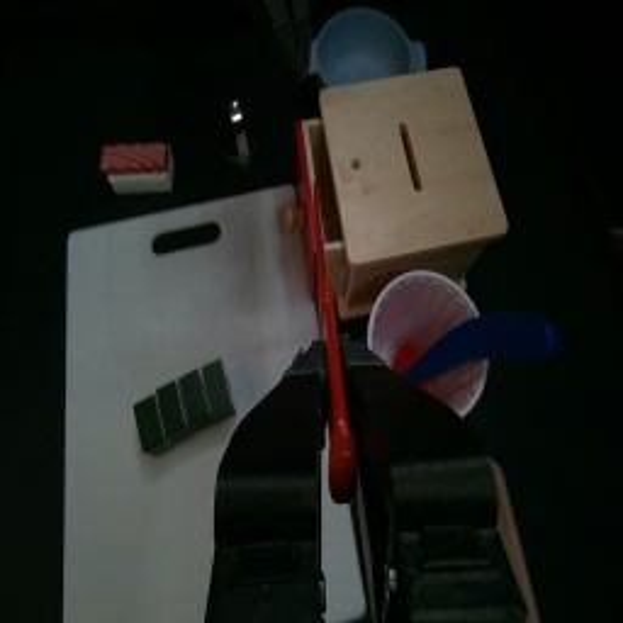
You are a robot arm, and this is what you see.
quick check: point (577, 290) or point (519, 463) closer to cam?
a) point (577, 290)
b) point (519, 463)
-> b
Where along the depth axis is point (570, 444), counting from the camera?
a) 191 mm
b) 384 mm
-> b
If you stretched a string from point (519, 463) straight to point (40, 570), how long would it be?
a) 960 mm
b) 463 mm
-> b
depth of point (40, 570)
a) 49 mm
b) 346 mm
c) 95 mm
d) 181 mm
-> b
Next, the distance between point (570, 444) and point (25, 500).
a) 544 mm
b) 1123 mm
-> a
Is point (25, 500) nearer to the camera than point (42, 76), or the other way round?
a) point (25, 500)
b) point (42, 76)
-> a
